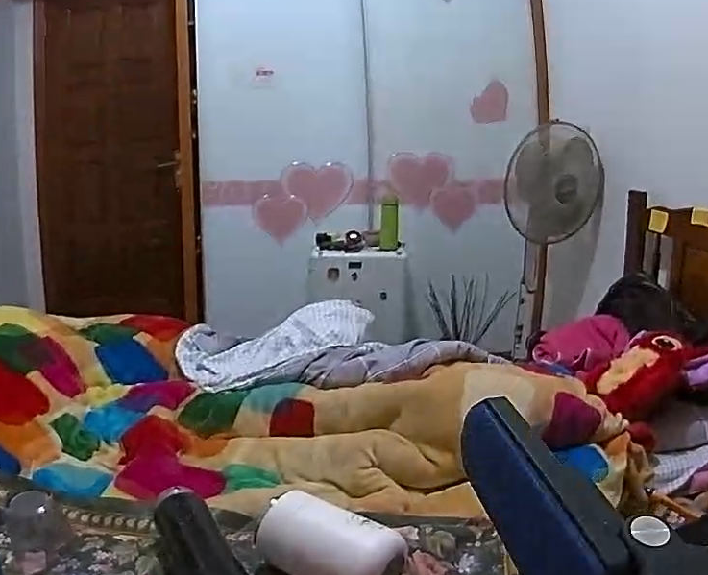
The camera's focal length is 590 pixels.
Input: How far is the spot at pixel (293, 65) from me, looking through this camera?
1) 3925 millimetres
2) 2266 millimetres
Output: 2) 2266 millimetres
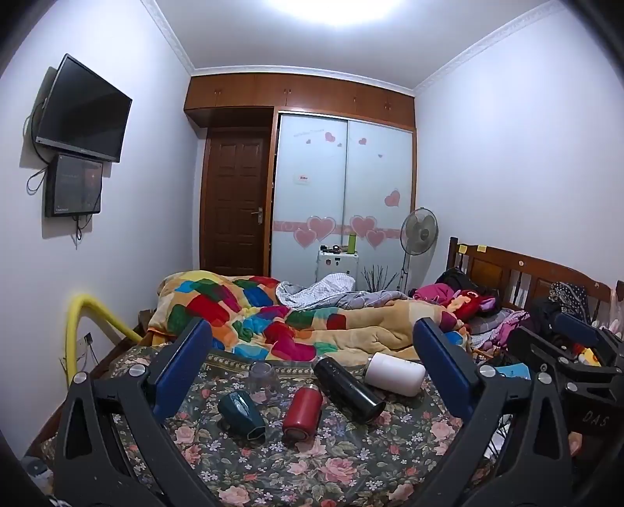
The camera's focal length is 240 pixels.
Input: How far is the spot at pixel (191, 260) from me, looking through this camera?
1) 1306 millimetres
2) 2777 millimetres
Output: 2) 2777 millimetres
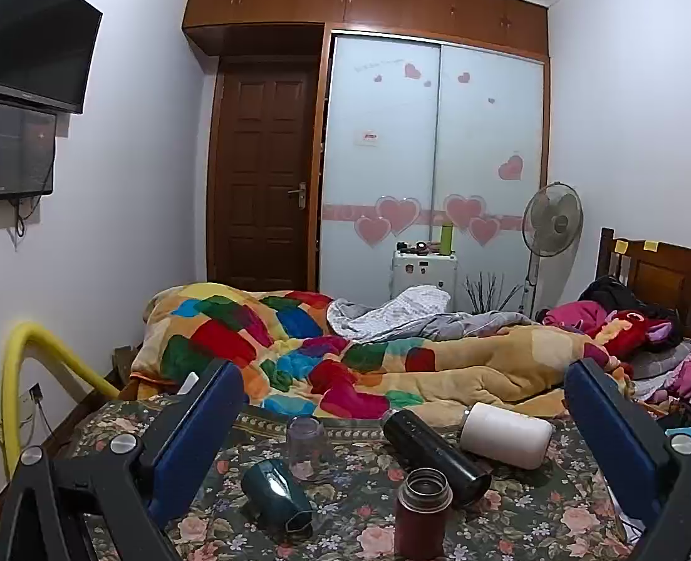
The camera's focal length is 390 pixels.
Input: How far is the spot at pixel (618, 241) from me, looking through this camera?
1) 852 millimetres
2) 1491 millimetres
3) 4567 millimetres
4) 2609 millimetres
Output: 2) 1491 millimetres
